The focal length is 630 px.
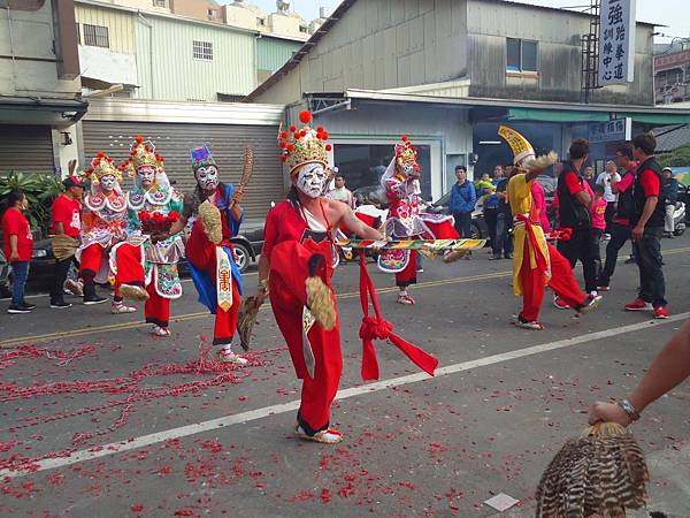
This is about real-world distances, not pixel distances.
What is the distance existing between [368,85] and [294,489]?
24.0 meters

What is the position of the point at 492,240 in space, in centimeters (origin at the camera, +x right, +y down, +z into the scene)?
(305, -39, 1291)

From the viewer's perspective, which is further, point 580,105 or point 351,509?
point 580,105

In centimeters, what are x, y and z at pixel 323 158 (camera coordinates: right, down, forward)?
(-14, -68, 424)

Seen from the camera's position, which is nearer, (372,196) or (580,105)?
(372,196)

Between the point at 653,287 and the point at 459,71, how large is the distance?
16050mm

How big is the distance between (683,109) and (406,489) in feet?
82.7

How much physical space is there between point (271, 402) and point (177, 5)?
32.5 m

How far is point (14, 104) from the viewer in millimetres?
12430

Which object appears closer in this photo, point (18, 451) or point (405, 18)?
point (18, 451)

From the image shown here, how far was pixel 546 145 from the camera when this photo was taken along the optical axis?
76.7 feet

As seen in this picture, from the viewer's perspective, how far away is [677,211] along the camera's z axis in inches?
590

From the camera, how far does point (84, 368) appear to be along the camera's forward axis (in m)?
5.77

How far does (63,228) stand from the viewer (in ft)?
29.0

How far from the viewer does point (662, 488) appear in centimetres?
323

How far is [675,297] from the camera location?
27.1ft

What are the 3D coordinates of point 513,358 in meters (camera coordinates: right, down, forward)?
(1.54, 0.91, 5.70)

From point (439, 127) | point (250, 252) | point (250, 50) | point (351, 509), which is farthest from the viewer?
point (250, 50)

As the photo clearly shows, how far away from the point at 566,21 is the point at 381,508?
78.5 ft

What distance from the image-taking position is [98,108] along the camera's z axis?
15.5 m

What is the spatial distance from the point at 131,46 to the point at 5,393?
22986 millimetres

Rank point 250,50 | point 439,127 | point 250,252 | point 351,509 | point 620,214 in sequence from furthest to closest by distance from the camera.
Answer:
point 250,50, point 439,127, point 250,252, point 620,214, point 351,509

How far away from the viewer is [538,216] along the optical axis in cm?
682
